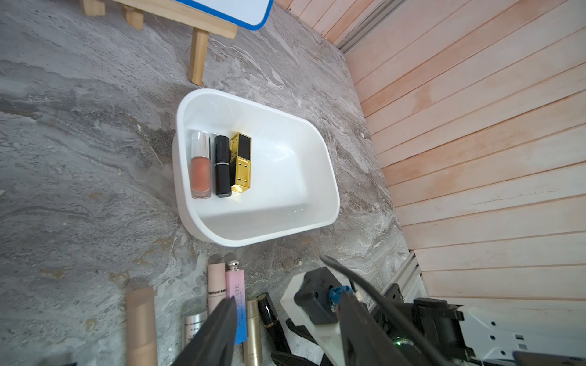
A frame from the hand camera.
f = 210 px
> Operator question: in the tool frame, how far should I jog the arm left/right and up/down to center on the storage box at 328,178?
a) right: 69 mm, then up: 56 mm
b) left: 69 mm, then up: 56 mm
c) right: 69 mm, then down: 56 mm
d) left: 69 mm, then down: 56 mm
c
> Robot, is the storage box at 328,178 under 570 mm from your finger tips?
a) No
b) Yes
b
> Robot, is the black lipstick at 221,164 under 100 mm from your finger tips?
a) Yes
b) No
b
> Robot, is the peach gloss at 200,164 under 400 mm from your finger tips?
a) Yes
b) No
a
